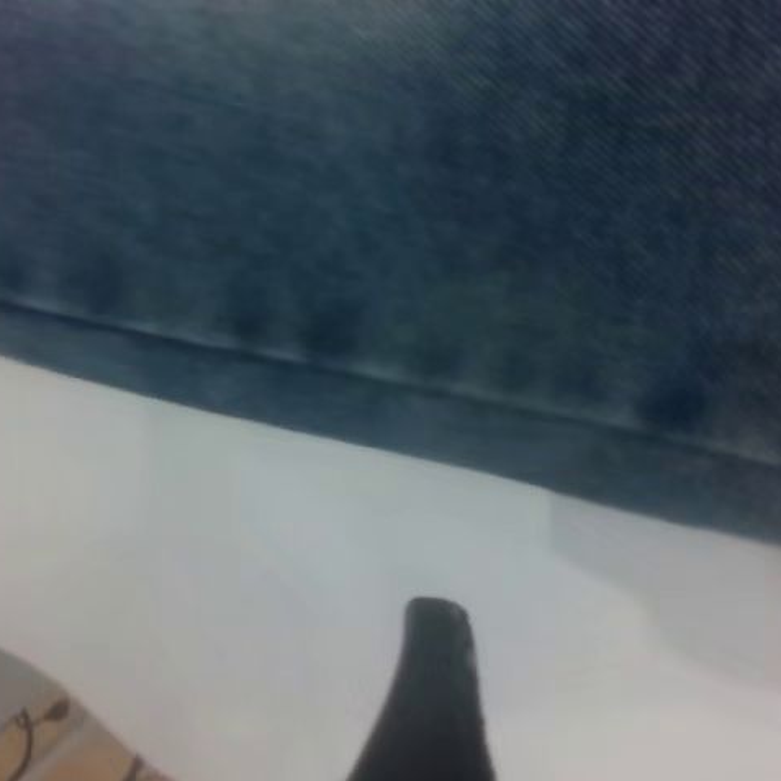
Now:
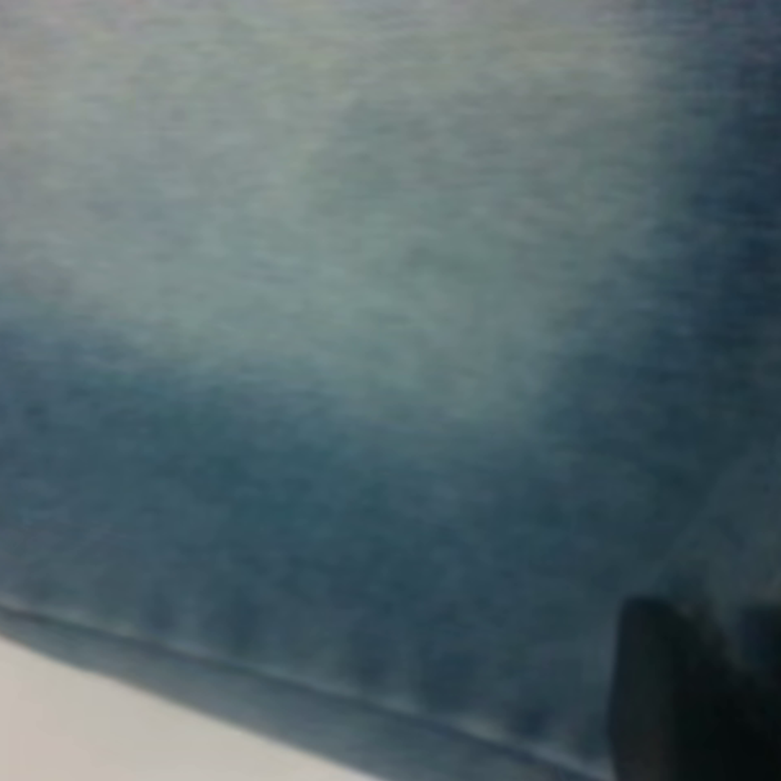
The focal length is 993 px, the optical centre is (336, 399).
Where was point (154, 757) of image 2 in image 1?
[29, 441]
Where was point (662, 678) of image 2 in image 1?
on the gripper
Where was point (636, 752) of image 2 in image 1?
on the gripper
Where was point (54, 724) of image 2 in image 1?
out of view
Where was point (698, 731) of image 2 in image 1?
on the gripper
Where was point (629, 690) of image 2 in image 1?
on the gripper
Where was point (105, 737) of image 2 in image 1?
out of view
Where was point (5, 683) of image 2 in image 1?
out of view
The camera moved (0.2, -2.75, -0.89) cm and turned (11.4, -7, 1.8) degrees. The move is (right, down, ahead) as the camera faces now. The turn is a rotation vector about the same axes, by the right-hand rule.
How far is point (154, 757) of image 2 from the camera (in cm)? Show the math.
Match in image 1: (29, 441)
Lens distortion: small
Without the rotation = (29, 441) rotated by (-11.4, 7, -1.8) degrees = (156, 647)
Shift in y = 647 − 757 = -110 px
Pixels from centre = 647 − 399 = 248 px
Depth = (focal length × move down − pixels from centre × move ahead) ÷ shift = (993 × (-2.75) − 248 × (-0.89)) ÷ (-110) = (-2730.75 − (-220.72)) ÷ (-110) = -2510.03 ÷ (-110) = 22.8 cm
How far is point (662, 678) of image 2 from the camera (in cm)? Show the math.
Match in image 1: it moves with the camera, so can't triangulate
Depth by eye ≈ 10.3 cm
